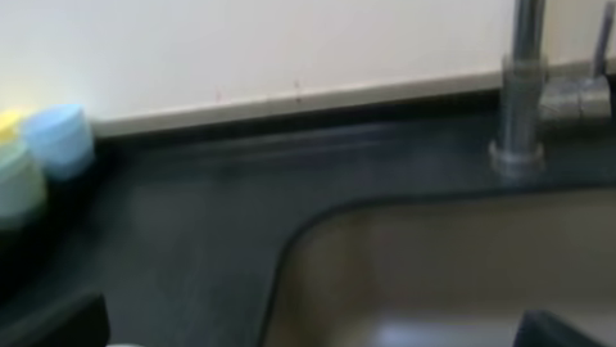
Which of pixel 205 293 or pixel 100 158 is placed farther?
pixel 100 158

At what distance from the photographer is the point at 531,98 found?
369 mm

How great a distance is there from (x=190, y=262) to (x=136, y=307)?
5.6 centimetres

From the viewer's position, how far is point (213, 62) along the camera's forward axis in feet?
1.629

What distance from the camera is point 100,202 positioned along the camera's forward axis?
1.588 feet

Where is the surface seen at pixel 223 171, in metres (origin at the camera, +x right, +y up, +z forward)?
(-0.097, 0.002, 0.487)

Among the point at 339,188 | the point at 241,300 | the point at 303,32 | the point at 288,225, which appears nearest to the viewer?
the point at 241,300

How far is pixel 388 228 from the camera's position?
0.400m

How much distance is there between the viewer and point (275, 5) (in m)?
0.456

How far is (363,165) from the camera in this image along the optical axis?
443mm

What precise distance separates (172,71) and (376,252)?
0.320m

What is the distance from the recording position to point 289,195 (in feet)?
1.387

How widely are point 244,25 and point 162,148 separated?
0.196 meters

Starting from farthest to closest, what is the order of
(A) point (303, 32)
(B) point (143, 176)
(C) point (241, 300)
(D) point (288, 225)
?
(B) point (143, 176), (A) point (303, 32), (D) point (288, 225), (C) point (241, 300)

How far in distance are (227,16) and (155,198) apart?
218mm

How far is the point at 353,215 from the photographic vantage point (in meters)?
0.393

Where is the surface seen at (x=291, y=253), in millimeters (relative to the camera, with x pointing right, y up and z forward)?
(-14, -68, 359)

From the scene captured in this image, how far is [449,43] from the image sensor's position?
0.458 metres

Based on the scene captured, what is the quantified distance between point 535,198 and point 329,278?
0.200 m

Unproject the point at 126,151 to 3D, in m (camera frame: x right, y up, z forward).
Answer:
(-0.241, 0.030, 0.560)

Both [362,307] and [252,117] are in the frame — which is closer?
[362,307]

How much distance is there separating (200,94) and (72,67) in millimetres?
162

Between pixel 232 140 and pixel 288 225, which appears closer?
pixel 288 225
